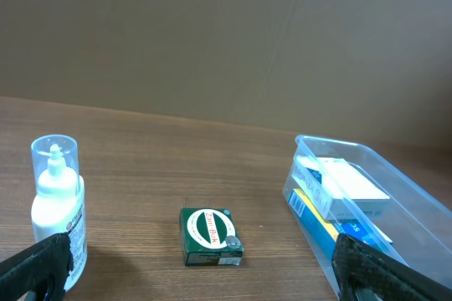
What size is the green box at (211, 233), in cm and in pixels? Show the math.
True size ≈ 6.4 cm
Edges: (211, 209), (211, 265)
Size in the image = 265 - 209 = 56 px
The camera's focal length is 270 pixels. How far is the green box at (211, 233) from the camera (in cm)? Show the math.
Distance = focal length * true size / size in the image = 270 * 6.4 / 56 = 30.9 cm
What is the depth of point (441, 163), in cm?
70.6
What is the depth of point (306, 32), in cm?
56.9
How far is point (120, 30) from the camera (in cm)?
51.6
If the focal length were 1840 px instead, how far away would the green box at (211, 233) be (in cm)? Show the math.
Distance = focal length * true size / size in the image = 1840 * 6.4 / 56 = 210.3 cm
